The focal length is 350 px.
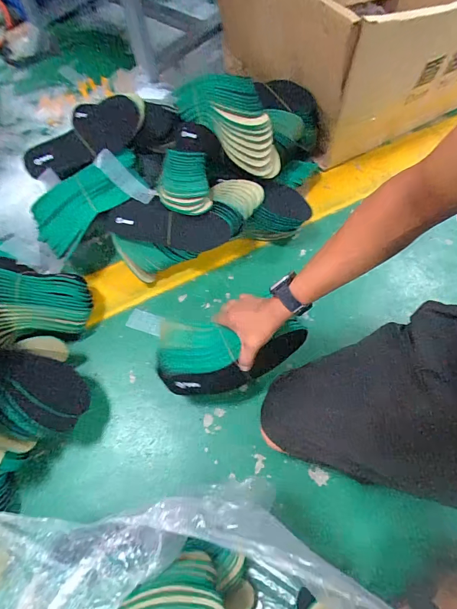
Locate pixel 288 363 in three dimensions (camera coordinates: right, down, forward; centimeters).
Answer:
(11.2, 11.0, 65.2)

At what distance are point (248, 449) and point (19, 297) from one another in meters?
0.528

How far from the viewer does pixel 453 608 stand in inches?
17.68

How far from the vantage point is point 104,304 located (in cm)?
78.7

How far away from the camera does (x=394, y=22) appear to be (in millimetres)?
631

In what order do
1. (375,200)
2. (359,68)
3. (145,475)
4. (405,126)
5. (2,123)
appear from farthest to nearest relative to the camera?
(2,123), (405,126), (359,68), (145,475), (375,200)

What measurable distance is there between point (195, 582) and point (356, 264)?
45.6 centimetres

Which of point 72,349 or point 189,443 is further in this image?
point 72,349

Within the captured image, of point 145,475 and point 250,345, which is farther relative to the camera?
point 145,475

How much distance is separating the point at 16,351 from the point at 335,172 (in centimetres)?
84.6

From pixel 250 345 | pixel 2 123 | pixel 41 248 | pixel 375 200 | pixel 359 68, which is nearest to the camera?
pixel 375 200

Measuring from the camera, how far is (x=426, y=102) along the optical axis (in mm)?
865

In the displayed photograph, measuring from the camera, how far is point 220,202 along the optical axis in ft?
2.508

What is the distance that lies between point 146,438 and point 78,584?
24.1 cm

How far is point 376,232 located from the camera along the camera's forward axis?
1.367 ft

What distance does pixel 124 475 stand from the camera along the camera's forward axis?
0.620 m

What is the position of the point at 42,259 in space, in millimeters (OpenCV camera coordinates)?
(-423, -103, 793)

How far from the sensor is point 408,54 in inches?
28.10

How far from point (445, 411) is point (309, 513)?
0.344 m

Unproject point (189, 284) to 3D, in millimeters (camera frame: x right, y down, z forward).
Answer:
(-91, -46, 803)

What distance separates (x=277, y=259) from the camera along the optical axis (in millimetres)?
810

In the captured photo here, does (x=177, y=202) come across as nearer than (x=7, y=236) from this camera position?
Yes

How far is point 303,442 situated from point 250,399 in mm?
171
